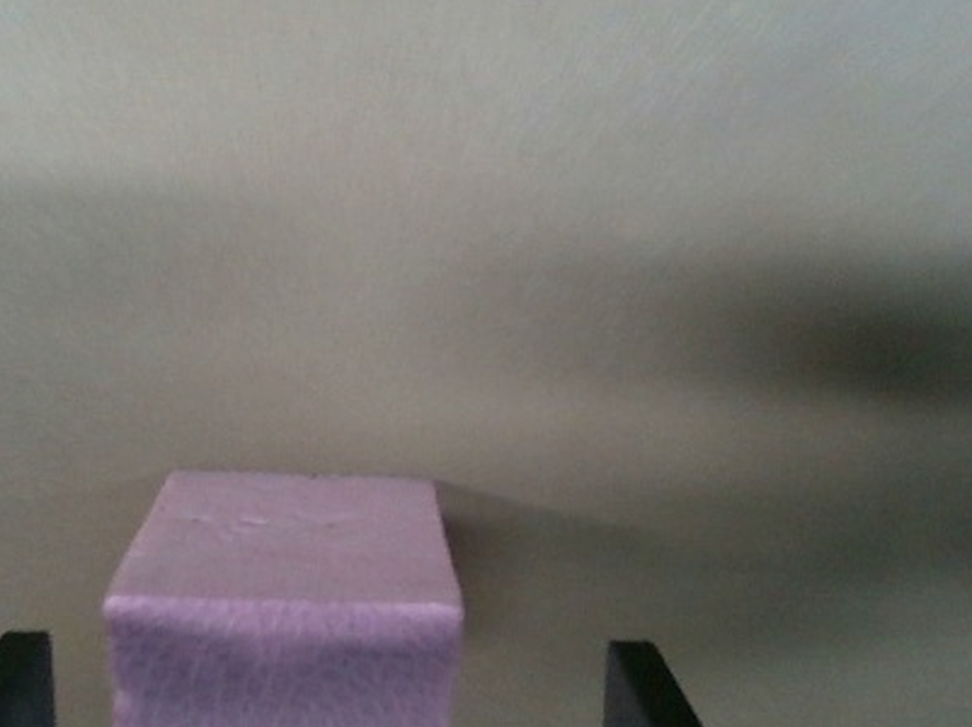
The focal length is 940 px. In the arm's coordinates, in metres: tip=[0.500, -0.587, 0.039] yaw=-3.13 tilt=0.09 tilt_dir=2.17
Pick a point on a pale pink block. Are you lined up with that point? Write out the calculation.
Pale pink block: at (287, 716)
Spot straight below the gripper: (331, 690)
Offset right in the picture ≈ -0.007 m
Offset up in the picture ≈ 0.002 m
Picture right, in the arm's axes = (cos(yaw), sin(yaw)) = (cos(-3.13), sin(-3.13)) = (-1.000, -0.012)
Picture up, in the arm's axes = (-sin(yaw), cos(yaw)) = (0.012, -1.000)
Move = offset right × picture right + offset up × picture up = -0.007 × (-1.000, -0.012) + 0.002 × (0.012, -1.000) = (0.007, -0.002) m
Goal = tip + move = (0.500, -0.587) + (0.007, -0.002) = (0.507, -0.589) m
Length of the move = √(0.007² + (-0.002)²) = 0.007 m
Lined up (within 0.02 m)? 0.007 < 0.02, so yes
